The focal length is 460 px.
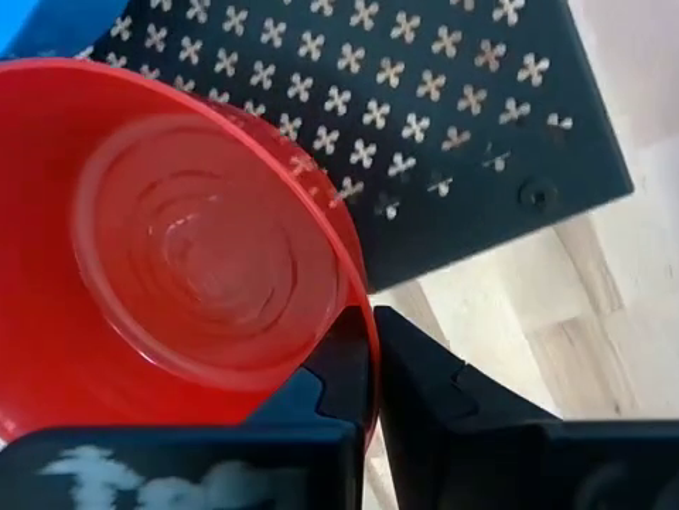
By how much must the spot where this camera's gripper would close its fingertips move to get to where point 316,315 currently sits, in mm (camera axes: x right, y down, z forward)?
(-16, 0, 28)

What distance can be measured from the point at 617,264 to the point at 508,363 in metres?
0.084

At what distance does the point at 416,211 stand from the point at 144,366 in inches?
3.90

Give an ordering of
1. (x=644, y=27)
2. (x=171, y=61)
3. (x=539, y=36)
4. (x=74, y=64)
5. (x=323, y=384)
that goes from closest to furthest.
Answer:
1. (x=323, y=384)
2. (x=74, y=64)
3. (x=539, y=36)
4. (x=171, y=61)
5. (x=644, y=27)

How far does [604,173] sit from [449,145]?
4.1 cm

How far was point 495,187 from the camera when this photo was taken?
0.128 metres

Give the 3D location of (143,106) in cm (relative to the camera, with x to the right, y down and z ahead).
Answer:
(-5.0, -3.7, 11.6)

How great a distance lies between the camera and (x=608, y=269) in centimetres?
25.7

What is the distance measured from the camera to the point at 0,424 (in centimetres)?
12.1

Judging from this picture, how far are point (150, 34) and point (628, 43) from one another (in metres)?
0.218

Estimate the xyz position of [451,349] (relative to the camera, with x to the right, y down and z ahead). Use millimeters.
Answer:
(70, 59, 289)

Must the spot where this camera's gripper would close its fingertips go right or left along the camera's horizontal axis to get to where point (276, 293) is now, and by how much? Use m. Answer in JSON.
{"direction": "left", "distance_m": 0.028}

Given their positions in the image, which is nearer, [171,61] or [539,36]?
[539,36]

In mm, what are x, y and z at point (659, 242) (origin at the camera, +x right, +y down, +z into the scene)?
(172, -6, 247)

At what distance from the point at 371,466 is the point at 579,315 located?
0.175m

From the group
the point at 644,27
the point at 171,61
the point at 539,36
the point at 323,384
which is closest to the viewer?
the point at 323,384

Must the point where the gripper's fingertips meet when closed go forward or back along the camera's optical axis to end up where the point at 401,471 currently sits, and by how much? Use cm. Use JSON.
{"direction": "back", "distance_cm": 2.6}

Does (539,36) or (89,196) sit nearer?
(539,36)

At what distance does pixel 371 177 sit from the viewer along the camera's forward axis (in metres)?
0.134

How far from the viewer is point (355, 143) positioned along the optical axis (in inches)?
5.18

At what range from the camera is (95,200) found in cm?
13.6

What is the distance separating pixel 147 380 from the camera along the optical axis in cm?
14.6

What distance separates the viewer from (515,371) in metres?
0.285

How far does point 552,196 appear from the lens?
125mm

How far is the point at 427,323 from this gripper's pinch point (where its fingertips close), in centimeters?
18.6

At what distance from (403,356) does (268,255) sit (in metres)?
0.066
